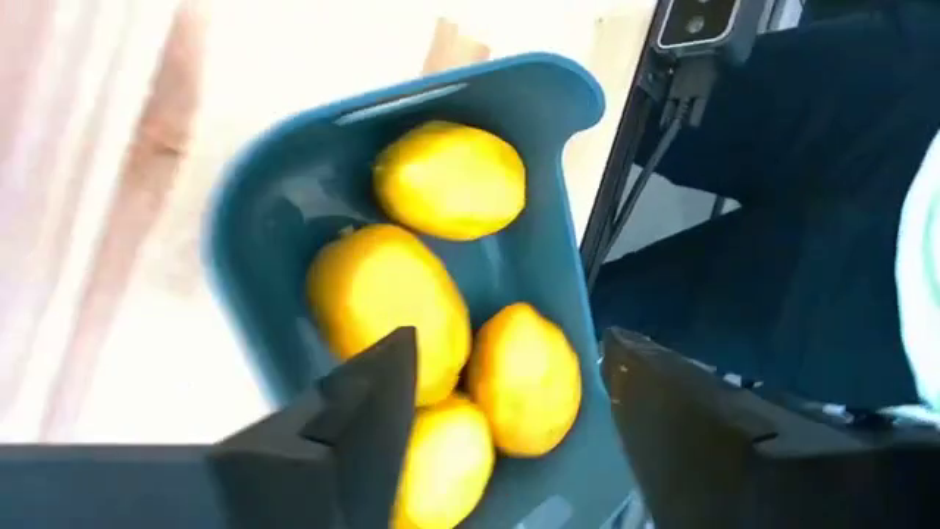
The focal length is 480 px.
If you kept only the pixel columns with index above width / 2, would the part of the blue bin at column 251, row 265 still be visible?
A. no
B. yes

A

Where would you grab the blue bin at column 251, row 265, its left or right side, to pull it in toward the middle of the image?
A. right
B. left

A

